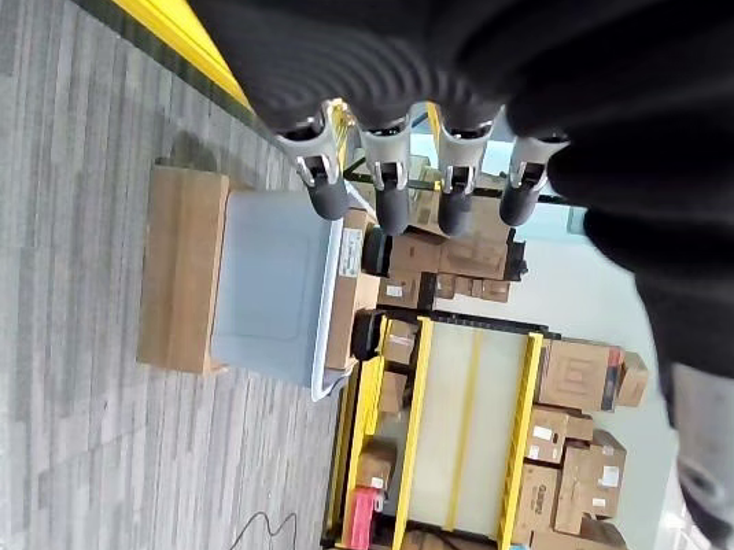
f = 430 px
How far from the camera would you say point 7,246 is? Its depth is about 850 millimetres.
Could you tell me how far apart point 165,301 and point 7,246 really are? The distance is about 352 millimetres.
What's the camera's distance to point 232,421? I'd say 1650 millimetres.
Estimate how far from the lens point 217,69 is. Roughly 1071 millimetres.
